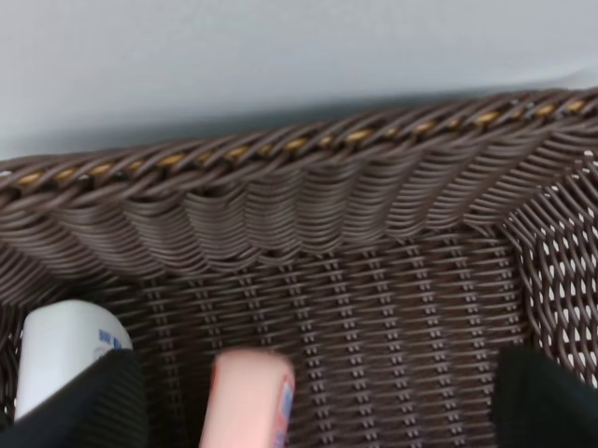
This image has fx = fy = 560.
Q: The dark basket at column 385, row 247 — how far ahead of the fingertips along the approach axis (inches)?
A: 6 inches
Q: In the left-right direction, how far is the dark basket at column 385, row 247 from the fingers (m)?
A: Right by 0.04 meters
